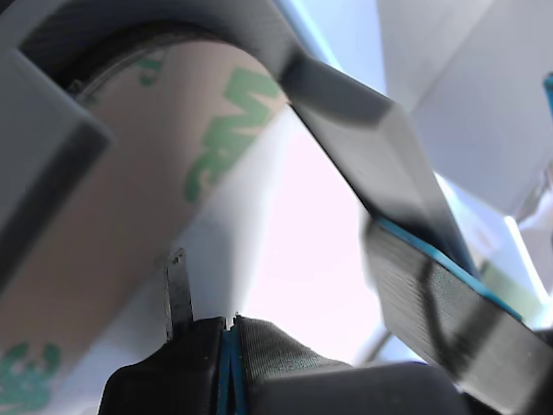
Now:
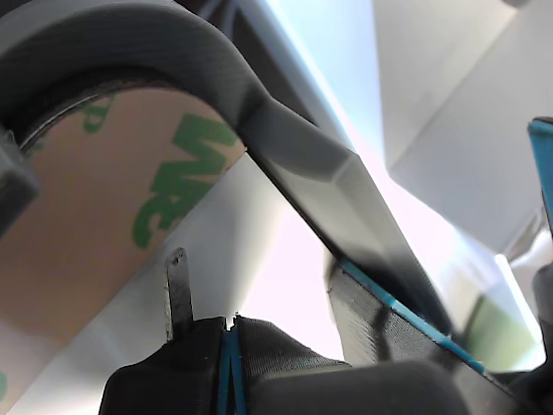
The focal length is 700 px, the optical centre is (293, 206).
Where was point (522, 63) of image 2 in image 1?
[519, 28]
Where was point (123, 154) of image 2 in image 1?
[176, 108]
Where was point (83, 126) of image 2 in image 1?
[139, 78]
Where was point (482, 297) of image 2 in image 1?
[486, 263]
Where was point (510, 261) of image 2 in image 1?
[518, 223]
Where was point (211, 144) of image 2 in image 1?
[258, 97]
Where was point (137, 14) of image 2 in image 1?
out of view
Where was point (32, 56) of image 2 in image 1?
[83, 12]
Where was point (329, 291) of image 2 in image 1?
[366, 249]
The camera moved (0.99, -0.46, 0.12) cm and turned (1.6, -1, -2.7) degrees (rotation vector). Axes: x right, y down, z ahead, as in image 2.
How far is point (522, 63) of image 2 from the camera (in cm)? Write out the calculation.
Match in image 1: (519, 28)
Lens distortion: too large to triangulate
Depth ≈ 33.0 cm
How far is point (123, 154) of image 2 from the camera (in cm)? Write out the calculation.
Match in image 1: (176, 108)
Lens distortion: too large to triangulate
Depth ≈ 9.6 cm
